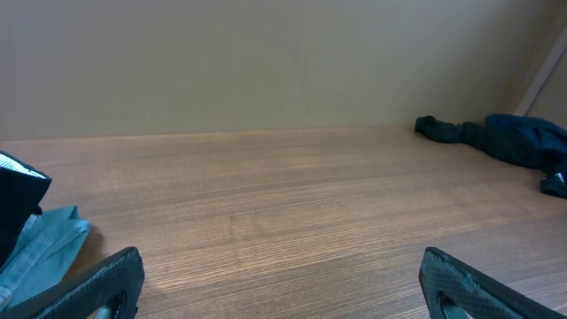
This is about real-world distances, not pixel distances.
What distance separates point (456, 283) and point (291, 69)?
570 mm

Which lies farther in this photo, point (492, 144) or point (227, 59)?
point (492, 144)

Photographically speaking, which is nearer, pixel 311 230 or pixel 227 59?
pixel 311 230

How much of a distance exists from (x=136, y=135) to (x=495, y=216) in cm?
64.4

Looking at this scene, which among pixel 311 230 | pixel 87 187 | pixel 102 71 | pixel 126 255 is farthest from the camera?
pixel 102 71

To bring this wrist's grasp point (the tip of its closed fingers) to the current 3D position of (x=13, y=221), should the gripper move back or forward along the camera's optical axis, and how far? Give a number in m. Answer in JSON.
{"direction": "forward", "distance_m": 0.099}

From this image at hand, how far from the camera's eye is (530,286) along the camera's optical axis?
1.077 feet

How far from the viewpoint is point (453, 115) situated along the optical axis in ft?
2.704

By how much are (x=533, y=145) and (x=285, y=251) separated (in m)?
0.612

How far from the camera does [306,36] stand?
575mm

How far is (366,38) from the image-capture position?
2.028 ft

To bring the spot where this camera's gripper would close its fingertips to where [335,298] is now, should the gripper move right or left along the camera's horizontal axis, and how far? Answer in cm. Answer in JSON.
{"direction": "right", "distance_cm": 5.3}

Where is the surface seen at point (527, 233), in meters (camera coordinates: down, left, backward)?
(0.107, -0.357, -0.416)

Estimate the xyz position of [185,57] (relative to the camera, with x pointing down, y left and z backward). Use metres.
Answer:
(-0.188, 0.180, -0.523)

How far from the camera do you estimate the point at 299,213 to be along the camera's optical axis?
0.401 metres

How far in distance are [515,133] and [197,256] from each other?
2.397ft

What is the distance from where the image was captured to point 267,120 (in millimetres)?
641

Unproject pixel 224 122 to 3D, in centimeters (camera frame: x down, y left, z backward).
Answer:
(-8.0, 12.6, -61.1)

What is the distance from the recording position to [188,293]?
27.7 centimetres

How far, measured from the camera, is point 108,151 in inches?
19.49

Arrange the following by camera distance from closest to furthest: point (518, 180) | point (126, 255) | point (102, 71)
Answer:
point (126, 255)
point (102, 71)
point (518, 180)

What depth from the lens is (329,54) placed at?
0.609 meters

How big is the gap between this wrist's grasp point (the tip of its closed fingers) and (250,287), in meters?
0.219

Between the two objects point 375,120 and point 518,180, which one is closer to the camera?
point 518,180

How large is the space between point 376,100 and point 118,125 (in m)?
0.573

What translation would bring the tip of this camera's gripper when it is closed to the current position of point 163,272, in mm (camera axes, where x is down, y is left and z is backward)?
(82, 124, -200)

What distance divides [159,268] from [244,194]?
0.526 ft
